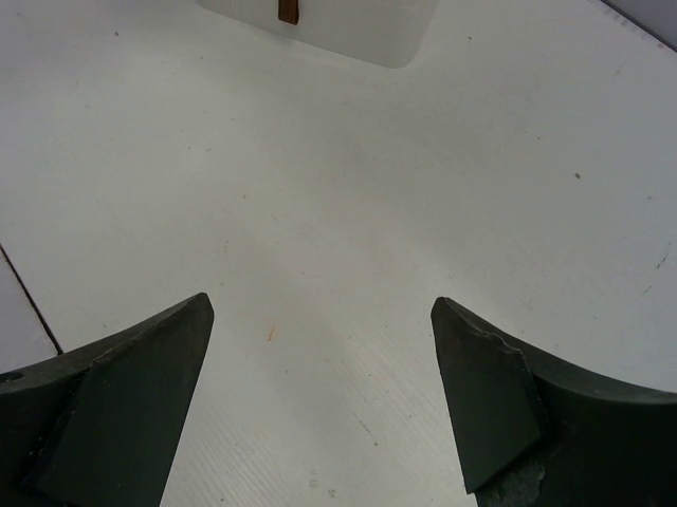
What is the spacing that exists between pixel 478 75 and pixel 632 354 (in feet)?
1.07

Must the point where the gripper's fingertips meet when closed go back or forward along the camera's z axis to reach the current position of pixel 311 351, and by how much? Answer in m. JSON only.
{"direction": "forward", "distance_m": 0.199}

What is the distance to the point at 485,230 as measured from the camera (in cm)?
39.5

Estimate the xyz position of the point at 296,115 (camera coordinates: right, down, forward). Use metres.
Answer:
(-0.045, -0.153, 0.437)

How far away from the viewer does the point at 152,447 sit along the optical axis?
0.10 meters

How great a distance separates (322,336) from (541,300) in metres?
0.20

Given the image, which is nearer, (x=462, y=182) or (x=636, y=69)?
(x=462, y=182)

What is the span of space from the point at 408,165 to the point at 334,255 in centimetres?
12.4

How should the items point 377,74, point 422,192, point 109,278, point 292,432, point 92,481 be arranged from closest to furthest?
point 92,481, point 292,432, point 109,278, point 422,192, point 377,74

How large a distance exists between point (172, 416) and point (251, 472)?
23.0cm

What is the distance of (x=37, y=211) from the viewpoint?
386 millimetres

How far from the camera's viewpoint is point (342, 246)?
1.259 feet

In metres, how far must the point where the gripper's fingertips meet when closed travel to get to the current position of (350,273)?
0.23

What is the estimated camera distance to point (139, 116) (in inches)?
16.93

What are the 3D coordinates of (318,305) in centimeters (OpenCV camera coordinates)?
(-1.7, 4.0, 36.3)

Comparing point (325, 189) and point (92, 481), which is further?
point (325, 189)

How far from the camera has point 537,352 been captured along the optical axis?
0.10 meters

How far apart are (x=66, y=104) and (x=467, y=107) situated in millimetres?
428

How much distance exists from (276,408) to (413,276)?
0.534 feet

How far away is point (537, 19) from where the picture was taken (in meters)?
0.50

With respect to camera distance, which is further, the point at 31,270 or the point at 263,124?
the point at 263,124

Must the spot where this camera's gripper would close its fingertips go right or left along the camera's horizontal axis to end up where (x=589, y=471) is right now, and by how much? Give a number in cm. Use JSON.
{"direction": "right", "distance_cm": 4.4}

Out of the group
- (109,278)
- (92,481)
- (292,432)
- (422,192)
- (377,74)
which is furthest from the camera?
(377,74)

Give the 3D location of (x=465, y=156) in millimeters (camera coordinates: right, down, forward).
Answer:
(131, -106, 425)

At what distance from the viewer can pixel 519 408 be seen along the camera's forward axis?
0.265ft

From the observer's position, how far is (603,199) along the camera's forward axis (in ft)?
1.35

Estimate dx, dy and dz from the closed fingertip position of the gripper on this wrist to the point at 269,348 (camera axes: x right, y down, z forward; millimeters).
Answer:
(-52, 58, 198)
